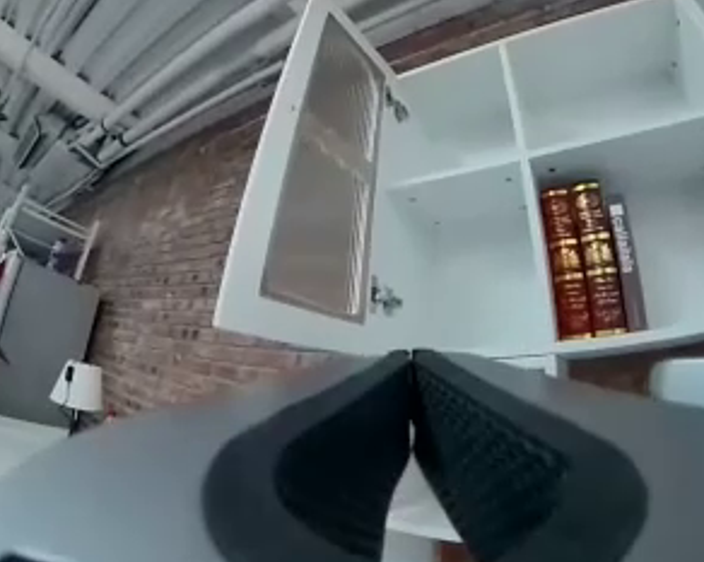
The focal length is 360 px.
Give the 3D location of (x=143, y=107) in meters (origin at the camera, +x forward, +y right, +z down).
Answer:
(2.066, -1.405, -1.039)

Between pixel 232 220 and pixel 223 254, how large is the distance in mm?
154

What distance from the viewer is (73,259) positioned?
256.1 cm

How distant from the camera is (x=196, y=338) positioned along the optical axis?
1.493m

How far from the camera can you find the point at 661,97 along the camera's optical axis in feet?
1.918

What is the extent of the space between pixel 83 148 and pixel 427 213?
3.125 m

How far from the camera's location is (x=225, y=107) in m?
1.936

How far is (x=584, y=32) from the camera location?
539 mm

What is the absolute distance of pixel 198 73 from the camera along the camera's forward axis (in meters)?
1.706

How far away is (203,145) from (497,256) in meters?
1.924

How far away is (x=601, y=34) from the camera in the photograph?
53.4cm

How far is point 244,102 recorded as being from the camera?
1876mm

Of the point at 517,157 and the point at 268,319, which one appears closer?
the point at 268,319

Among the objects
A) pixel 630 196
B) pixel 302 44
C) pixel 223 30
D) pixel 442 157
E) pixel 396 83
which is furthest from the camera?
pixel 223 30

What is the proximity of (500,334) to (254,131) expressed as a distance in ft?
5.091

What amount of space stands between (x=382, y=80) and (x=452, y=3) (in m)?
0.776

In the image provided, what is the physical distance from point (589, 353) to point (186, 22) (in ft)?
7.945

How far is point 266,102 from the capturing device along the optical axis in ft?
5.797

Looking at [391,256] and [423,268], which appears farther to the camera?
[423,268]

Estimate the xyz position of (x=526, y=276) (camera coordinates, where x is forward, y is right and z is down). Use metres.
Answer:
(0.707, 0.355, 0.003)

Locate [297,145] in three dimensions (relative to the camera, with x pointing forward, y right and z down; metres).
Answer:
(0.506, -0.083, -0.192)

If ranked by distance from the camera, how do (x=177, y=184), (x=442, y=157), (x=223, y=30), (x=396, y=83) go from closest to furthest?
(x=396, y=83) < (x=442, y=157) < (x=223, y=30) < (x=177, y=184)
